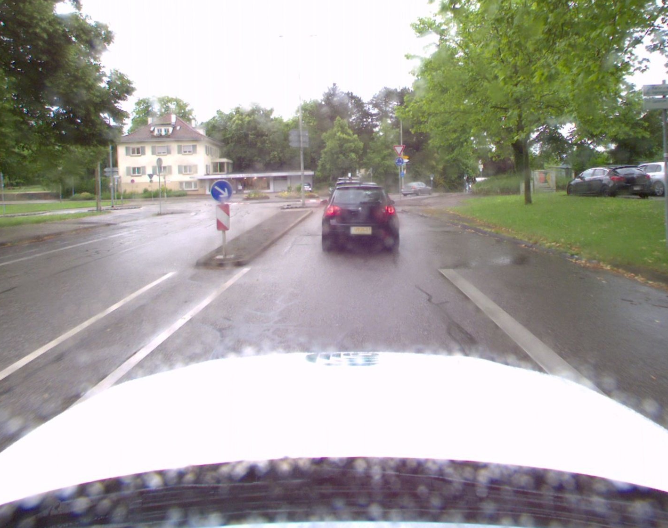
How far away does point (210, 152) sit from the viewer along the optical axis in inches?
3008

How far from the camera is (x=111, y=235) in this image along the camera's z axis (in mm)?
16816

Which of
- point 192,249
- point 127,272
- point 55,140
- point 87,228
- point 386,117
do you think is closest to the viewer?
point 127,272

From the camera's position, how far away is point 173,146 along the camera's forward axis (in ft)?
232

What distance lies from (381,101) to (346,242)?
2734 inches

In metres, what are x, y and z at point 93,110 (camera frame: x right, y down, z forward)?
(-10.29, -6.42, 18.63)

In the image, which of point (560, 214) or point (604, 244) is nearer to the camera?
point (604, 244)

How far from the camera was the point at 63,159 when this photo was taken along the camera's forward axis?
2259 centimetres

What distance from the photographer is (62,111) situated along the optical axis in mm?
21210

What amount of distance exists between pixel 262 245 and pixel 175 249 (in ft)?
7.48

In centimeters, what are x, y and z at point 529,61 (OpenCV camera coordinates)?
(379, -386, 830)

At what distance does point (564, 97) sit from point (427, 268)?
11.1m

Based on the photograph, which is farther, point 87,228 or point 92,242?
point 87,228

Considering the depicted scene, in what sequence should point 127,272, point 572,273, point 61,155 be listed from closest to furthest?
point 572,273 → point 127,272 → point 61,155

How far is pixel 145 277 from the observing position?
7.79 m

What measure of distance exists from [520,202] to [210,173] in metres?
65.2

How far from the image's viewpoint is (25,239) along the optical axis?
629 inches

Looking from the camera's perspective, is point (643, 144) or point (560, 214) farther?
point (643, 144)

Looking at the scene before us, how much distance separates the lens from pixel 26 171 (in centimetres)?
2135

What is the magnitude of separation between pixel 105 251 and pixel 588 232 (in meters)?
11.8

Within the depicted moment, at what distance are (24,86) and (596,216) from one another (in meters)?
20.1

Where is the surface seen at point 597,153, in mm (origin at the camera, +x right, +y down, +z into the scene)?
(24230, -10005, 40918)

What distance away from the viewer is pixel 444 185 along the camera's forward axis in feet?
239
